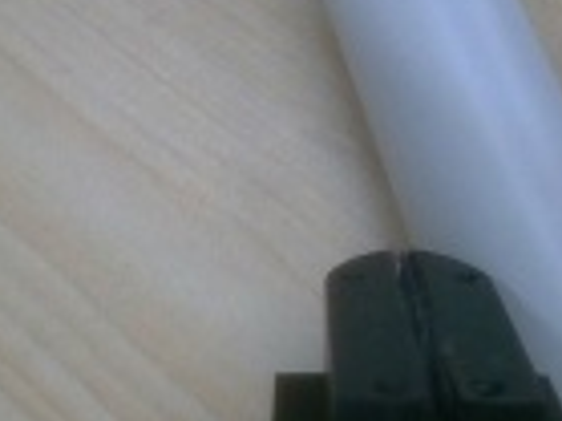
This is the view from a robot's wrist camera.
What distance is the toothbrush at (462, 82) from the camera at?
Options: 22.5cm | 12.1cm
12.1cm
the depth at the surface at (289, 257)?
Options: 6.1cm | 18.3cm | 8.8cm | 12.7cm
12.7cm
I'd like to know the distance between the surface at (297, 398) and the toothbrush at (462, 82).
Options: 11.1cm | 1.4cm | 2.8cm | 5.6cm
5.6cm
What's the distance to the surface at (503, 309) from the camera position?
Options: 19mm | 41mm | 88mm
88mm
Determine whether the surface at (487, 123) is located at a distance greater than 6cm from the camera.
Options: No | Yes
Yes
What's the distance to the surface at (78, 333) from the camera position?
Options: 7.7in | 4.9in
4.9in
